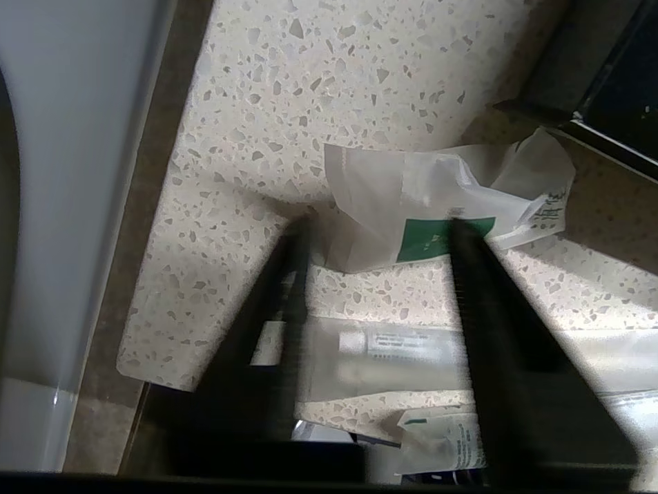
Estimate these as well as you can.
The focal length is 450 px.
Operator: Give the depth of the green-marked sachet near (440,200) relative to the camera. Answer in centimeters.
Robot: That's 12.7 cm.
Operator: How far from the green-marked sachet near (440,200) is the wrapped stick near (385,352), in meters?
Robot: About 0.078 m.
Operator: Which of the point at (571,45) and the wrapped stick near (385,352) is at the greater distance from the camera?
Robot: The wrapped stick near (385,352), it's more distant.
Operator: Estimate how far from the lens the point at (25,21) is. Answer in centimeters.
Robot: 35.5 cm from the camera.
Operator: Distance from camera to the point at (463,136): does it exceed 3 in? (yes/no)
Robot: Yes
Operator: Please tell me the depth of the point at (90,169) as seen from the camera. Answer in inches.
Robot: I'd estimate 15.5 in.
